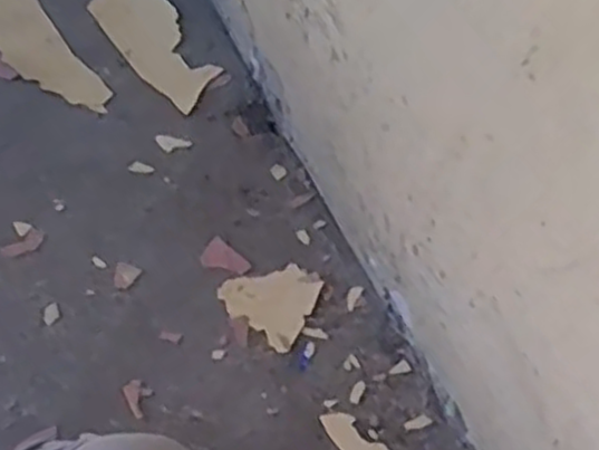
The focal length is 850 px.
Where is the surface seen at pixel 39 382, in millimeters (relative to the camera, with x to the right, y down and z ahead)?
(-224, 136, 716)

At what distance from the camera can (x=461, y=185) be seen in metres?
0.590

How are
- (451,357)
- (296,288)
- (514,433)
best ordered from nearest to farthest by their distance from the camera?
1. (514,433)
2. (451,357)
3. (296,288)

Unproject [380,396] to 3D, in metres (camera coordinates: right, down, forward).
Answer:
(0.069, 0.147, 0.737)

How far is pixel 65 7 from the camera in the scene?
1053 mm

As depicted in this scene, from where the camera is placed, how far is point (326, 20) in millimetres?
702

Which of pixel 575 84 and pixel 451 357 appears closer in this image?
pixel 575 84

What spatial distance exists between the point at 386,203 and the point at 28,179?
37.1cm

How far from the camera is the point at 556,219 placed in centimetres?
50.3

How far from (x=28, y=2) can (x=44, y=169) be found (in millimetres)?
215

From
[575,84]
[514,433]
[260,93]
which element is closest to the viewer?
[575,84]

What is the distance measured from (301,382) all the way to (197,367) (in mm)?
91

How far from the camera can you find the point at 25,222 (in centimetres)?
79.8

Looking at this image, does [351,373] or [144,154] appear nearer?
[351,373]

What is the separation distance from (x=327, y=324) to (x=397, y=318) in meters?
0.062

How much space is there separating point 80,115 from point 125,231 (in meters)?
0.156

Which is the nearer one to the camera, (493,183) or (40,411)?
(493,183)

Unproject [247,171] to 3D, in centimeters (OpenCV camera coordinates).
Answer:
(-5.3, -5.3, 85.2)

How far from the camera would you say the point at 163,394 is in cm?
72.0

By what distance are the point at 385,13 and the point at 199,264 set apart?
0.297m

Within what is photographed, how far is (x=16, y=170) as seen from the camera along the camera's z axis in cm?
85.1

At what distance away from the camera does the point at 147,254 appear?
0.787m

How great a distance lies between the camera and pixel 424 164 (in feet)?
2.052
